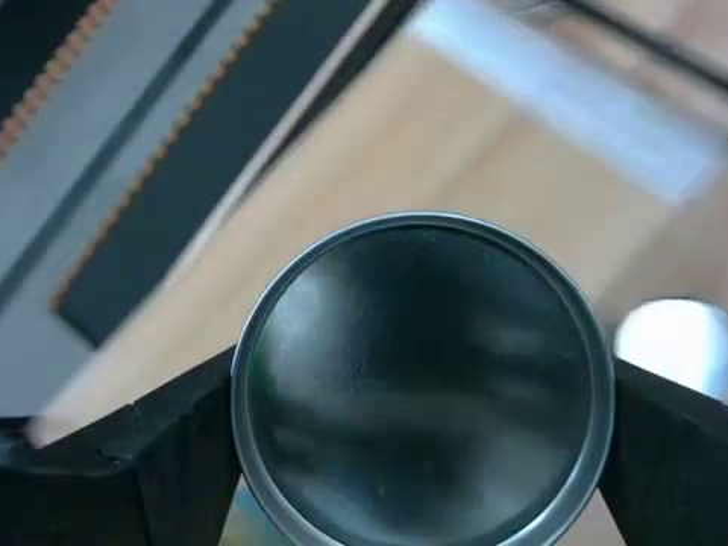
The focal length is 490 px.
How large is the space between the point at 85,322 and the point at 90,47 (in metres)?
1.00

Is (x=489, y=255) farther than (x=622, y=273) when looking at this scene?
No

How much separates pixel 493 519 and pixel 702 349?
26.9cm

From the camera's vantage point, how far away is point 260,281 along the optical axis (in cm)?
30.1

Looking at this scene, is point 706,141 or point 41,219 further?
point 41,219

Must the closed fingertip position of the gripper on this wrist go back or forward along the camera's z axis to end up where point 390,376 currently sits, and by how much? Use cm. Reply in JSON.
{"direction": "back", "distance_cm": 2.7}

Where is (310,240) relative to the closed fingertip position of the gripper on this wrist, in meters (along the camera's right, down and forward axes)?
(-0.043, -0.040, 0.190)

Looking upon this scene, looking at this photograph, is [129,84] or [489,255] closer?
[489,255]

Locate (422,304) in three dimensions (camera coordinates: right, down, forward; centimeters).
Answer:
(1.0, 0.5, 8.3)

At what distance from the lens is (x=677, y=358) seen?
0.934 ft

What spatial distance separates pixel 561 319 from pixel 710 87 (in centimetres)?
44.6

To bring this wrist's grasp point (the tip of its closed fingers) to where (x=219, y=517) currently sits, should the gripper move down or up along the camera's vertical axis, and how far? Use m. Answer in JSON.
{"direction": "down", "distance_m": 0.021}

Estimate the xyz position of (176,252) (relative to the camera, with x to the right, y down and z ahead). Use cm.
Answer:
(-54.8, -6.0, 143.9)

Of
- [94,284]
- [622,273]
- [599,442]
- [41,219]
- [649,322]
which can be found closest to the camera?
[599,442]

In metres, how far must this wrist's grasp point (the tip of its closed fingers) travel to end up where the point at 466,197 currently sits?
0.19

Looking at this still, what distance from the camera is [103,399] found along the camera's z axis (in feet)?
1.00

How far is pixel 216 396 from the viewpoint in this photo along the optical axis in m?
0.08

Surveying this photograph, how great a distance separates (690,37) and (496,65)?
25.1 centimetres

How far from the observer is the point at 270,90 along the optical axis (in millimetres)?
1514

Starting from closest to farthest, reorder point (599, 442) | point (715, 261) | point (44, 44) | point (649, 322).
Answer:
point (599, 442)
point (649, 322)
point (715, 261)
point (44, 44)

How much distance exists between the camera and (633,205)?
10.21 inches

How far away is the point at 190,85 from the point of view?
1598mm

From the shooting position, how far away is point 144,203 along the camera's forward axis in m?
1.51

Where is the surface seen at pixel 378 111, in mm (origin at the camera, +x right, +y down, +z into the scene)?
(9, -101, 309)

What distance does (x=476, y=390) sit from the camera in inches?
3.20

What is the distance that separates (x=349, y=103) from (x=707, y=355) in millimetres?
263

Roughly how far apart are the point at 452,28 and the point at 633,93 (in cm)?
11.5
